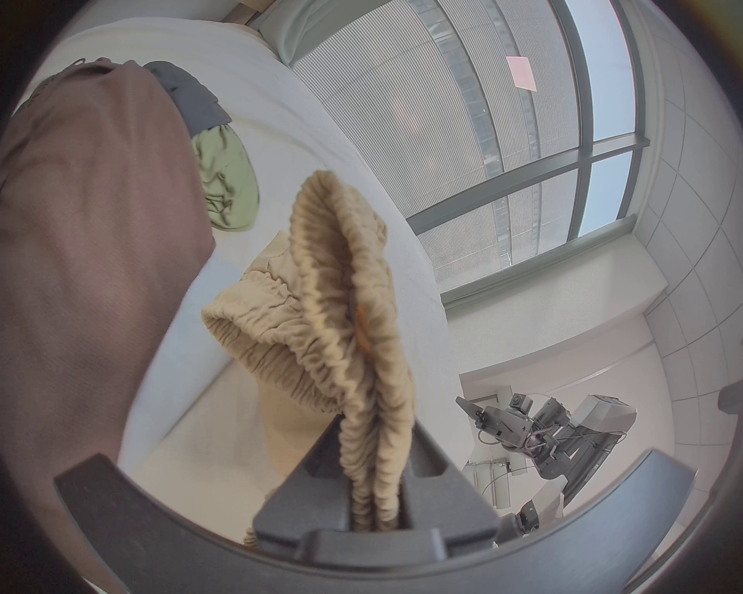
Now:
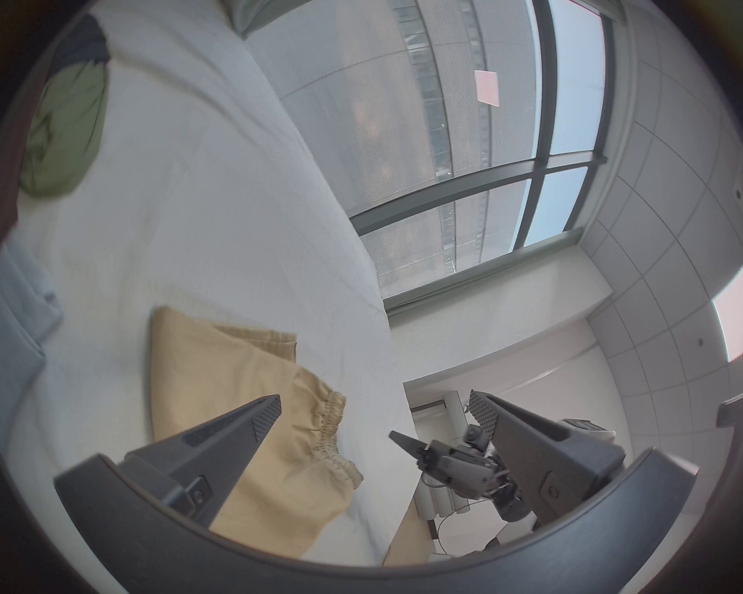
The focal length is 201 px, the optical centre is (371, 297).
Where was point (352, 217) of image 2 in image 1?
[408, 218]
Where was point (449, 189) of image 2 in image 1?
[500, 185]
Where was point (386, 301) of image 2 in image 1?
[443, 295]
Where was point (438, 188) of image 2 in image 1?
[489, 184]
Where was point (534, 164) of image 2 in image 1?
[579, 153]
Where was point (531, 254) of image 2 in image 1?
[586, 244]
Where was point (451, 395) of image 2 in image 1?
[504, 389]
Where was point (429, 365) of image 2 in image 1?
[484, 358]
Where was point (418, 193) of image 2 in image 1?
[469, 191]
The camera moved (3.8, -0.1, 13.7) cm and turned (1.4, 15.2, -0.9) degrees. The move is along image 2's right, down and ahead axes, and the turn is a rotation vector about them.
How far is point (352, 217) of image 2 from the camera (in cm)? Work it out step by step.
Same point in image 1: (408, 218)
Lens distortion: small
With the camera's turn undone = (408, 218) rotated by (-1.4, -15.2, 0.9) degrees = (355, 225)
Shift in y = 225 - 217 = 8 px, too small to triangulate
Depth ≈ 140.2 cm
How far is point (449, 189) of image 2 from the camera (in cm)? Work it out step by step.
Same point in image 1: (500, 185)
Lens distortion: too large to triangulate
Depth ≈ 124.9 cm
